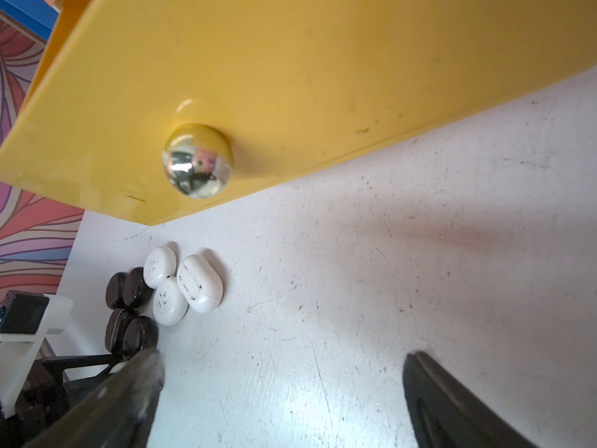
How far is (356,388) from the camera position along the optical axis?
169mm

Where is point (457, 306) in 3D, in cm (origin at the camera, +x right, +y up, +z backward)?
(9.4, -4.5, -15.3)

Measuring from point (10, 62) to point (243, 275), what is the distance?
658 mm

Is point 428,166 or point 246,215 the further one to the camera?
point 246,215

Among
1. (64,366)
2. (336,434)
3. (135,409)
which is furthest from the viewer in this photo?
(64,366)

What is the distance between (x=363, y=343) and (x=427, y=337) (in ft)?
0.132

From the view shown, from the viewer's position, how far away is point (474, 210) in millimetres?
161

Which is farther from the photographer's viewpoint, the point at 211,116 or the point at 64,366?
the point at 64,366

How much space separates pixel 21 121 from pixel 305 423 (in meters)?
0.214

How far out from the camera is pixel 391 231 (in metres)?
0.184

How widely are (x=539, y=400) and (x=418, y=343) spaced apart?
0.178 ft

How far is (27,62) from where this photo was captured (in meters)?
0.485

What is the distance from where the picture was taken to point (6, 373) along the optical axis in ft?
0.673

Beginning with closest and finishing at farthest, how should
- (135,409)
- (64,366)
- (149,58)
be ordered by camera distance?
(149,58), (135,409), (64,366)

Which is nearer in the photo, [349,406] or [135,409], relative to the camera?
[135,409]

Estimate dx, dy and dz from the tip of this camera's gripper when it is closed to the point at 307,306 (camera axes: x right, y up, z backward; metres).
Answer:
(0.010, -0.011, -0.107)

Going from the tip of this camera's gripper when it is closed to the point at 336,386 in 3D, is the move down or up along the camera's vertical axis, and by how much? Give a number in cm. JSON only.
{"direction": "down", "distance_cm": 5.5}

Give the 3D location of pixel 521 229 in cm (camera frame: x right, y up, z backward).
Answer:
(12.5, -0.3, -14.7)

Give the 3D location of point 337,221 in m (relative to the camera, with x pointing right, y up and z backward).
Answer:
(0.031, 0.002, -0.208)

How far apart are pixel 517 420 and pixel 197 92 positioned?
0.192m

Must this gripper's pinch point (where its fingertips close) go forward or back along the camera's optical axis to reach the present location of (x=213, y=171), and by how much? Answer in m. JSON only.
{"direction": "back", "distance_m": 0.025}

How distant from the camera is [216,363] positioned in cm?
23.5

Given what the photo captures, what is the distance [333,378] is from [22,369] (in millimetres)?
268

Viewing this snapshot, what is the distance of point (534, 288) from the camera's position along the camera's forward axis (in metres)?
0.138

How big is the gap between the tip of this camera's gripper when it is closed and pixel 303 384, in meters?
0.111

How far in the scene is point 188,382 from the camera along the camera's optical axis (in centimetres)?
24.9

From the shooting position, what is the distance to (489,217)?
0.156 metres
